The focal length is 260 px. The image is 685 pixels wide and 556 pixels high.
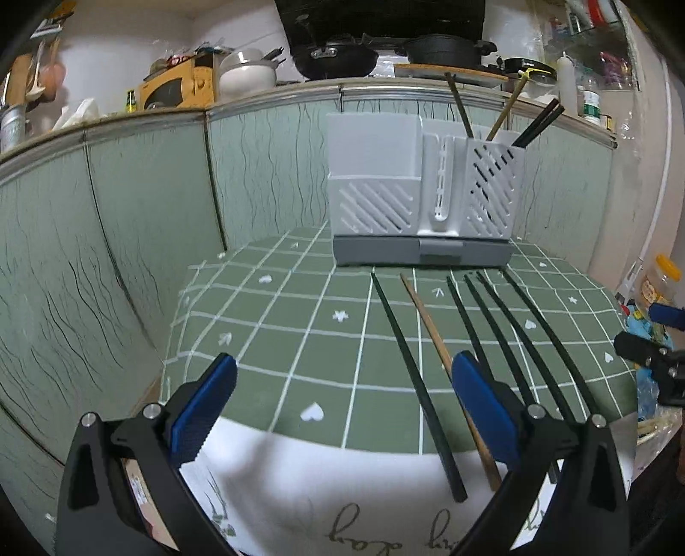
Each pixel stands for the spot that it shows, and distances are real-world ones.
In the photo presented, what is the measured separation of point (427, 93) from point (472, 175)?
1.499ft

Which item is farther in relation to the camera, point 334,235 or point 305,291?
point 334,235

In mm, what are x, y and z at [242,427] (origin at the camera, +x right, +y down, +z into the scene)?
(-66, 95, 148)

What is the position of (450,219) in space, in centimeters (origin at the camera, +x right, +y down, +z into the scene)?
(13.0, -7.8, 29.3)

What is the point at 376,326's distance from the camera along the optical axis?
0.754ft

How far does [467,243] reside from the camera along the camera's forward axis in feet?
0.95

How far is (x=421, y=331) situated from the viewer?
0.22 m

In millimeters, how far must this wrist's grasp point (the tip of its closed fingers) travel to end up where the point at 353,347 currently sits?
83

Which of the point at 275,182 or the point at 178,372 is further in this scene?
the point at 275,182

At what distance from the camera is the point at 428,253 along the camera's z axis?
292 mm

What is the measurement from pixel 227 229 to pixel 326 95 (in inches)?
21.94

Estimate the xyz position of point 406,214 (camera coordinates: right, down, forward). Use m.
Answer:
(0.074, -0.079, 0.288)

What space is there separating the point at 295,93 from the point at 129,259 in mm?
616

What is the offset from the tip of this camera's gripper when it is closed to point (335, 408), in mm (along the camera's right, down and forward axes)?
(-5, 49, 34)

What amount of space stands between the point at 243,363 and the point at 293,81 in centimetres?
117.3

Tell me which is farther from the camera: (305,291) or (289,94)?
(289,94)

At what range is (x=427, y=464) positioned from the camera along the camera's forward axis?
0.12 metres

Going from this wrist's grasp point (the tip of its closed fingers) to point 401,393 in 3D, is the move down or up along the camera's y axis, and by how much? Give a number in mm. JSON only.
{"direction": "down", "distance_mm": 43}

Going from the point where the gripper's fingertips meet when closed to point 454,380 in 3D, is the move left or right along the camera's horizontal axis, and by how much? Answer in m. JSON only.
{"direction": "right", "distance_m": 0.050}

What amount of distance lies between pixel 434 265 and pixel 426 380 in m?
0.18

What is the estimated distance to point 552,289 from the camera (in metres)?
0.26

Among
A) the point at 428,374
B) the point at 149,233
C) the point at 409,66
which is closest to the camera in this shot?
the point at 428,374

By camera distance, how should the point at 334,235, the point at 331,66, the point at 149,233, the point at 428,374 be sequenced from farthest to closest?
the point at 331,66 > the point at 149,233 > the point at 334,235 > the point at 428,374

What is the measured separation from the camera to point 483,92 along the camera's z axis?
0.48 m

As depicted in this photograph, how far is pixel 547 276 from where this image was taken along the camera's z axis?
0.29m

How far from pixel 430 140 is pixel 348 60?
2.450ft

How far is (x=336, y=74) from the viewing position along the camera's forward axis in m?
0.73
